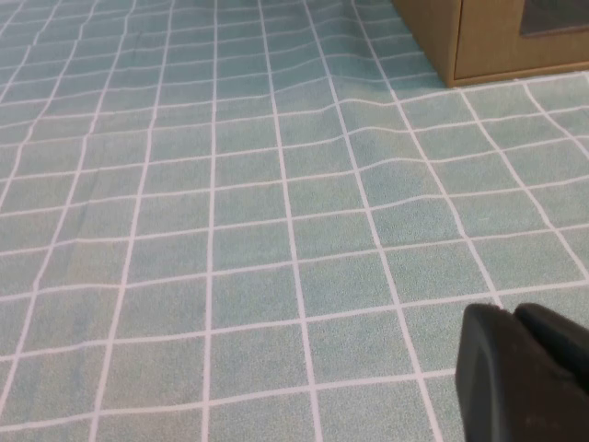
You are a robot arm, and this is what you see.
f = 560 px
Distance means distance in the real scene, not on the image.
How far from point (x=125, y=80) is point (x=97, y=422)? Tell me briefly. It comes to 12.7 inches.
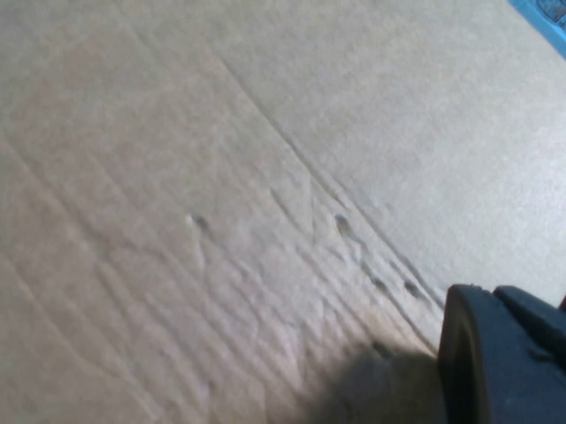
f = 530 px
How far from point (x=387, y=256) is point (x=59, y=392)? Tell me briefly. It comes to 3.9 inches.
